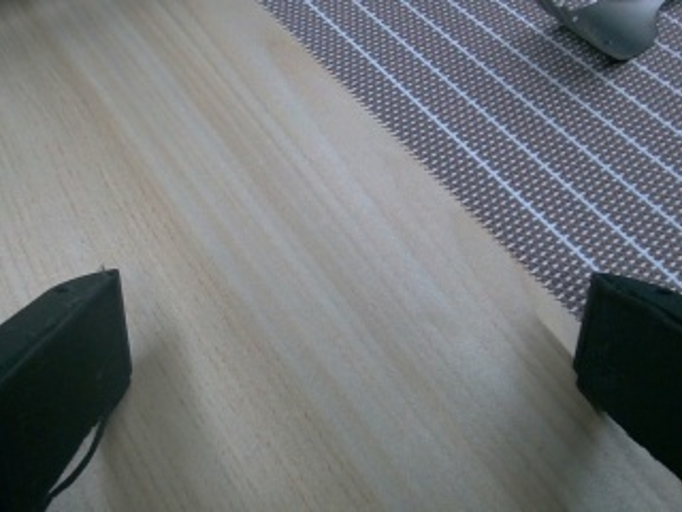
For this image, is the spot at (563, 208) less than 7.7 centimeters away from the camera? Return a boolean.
False
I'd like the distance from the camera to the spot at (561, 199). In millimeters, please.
Its depth is about 141 millimeters.
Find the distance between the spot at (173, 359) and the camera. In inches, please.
The spot at (173, 359) sits about 4.4 inches away.
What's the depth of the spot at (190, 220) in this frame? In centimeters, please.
It's roughly 13.0 centimeters from the lens.
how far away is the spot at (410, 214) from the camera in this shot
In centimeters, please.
Close to 13.6 centimeters.
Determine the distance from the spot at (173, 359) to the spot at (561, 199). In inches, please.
It comes to 4.7 inches.
